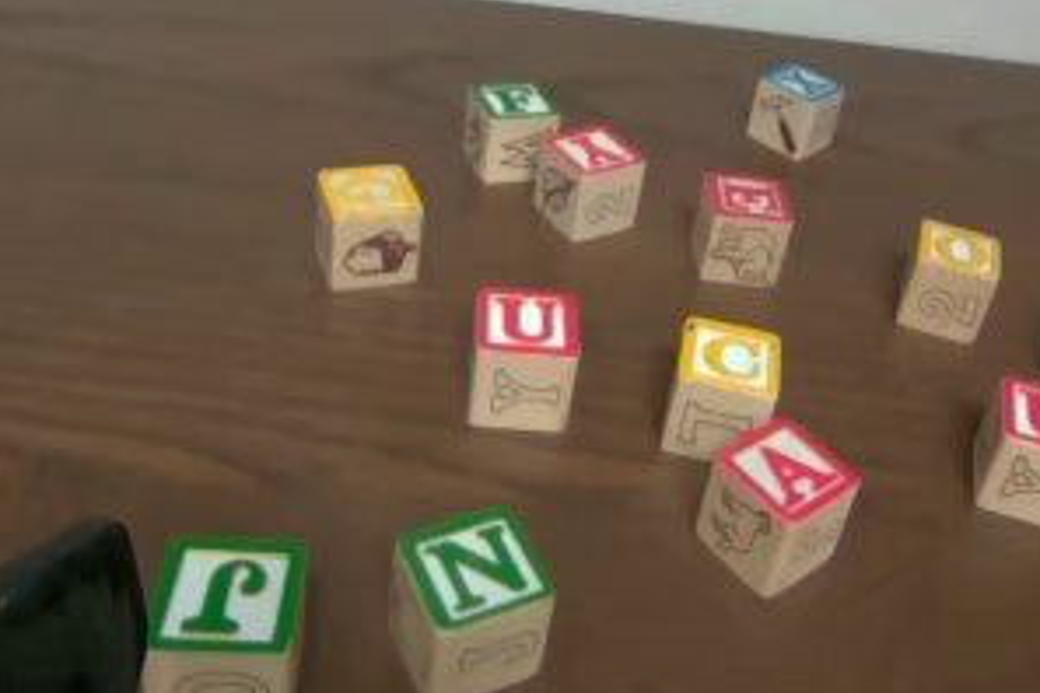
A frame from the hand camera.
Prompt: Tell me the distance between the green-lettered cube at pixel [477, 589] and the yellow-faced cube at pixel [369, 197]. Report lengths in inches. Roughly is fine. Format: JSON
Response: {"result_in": 6}

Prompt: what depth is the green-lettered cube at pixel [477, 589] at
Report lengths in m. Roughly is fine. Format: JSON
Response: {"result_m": 0.26}

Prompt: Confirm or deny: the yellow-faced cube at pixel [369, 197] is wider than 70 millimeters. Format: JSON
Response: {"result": false}

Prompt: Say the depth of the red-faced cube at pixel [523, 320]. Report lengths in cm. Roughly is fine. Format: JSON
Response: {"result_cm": 34}

